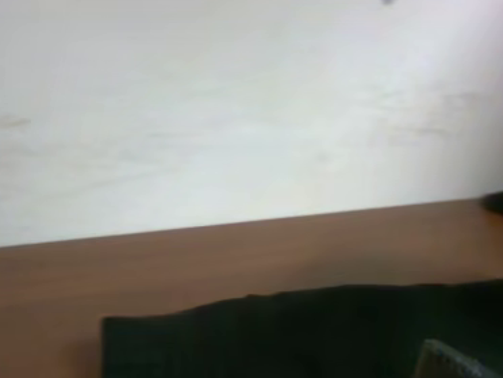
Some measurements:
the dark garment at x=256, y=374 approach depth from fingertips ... 21.2 centimetres.
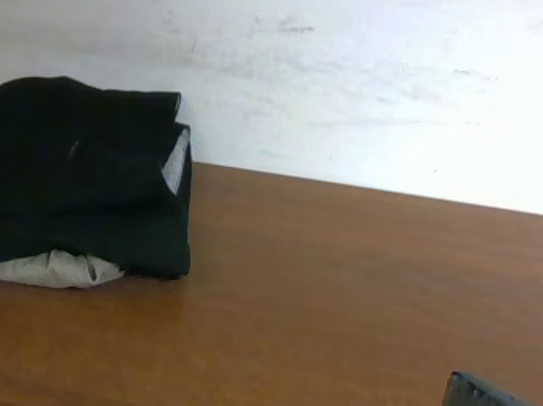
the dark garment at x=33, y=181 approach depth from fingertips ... 35.3 centimetres.
